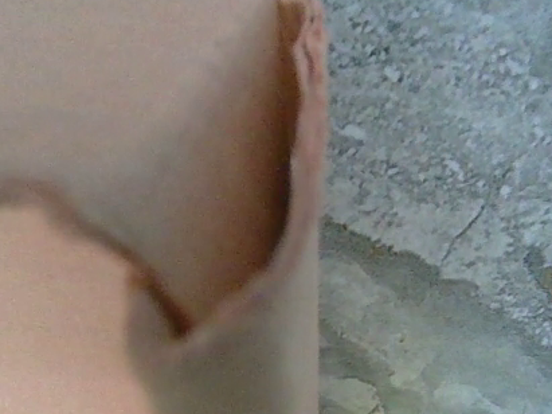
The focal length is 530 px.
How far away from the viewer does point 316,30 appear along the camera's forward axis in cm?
7.0

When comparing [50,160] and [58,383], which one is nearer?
[50,160]

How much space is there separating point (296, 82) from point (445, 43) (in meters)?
0.020

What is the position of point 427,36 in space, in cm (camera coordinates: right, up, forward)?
(2.0, 2.2, 7.0)

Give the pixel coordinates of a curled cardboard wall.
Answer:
(243, 370)

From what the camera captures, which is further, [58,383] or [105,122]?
[58,383]

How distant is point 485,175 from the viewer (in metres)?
0.075

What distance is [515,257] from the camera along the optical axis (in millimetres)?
79

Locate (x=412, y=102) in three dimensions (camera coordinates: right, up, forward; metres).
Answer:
(0.019, 0.014, 0.073)

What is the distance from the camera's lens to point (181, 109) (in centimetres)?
6.2

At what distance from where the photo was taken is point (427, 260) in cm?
8.1

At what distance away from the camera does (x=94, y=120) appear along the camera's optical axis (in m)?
0.062

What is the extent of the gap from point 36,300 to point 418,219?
0.198ft

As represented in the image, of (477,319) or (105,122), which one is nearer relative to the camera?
(105,122)

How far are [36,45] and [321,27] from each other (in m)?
0.036

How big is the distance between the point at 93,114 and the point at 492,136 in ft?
0.172

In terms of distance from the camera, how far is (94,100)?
6.3cm

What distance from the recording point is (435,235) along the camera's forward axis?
0.079m
